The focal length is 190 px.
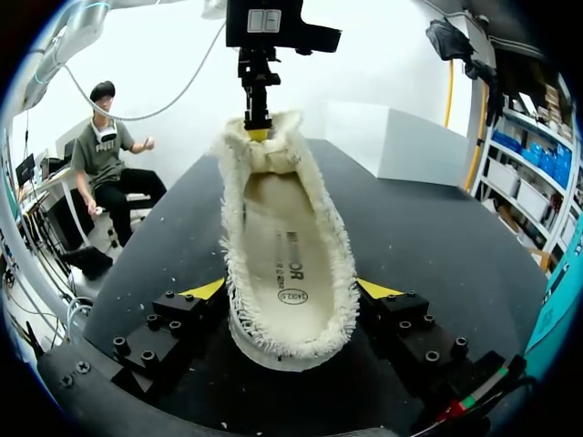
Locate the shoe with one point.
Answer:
(283,201)

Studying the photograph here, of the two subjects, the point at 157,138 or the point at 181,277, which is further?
the point at 157,138

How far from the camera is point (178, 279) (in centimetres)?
13.2

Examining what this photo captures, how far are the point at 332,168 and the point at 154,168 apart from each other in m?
1.72

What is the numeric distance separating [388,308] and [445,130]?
1.461 ft

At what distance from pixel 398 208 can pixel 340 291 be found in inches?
8.32

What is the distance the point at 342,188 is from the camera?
0.967ft

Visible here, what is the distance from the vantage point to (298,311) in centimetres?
9.5

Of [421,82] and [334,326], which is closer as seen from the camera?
[334,326]

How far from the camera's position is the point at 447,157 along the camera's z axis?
1.100 feet

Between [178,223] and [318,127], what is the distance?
145.0 cm

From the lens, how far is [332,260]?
0.11 metres

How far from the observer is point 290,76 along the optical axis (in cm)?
116.9

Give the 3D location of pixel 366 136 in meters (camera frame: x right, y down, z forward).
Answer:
(0.160, -0.173, 0.369)

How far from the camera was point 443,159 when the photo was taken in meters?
0.34

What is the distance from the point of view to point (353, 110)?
409 millimetres

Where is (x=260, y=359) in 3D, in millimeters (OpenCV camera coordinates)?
(-16, 71, 75)

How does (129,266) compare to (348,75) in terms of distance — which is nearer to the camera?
(129,266)
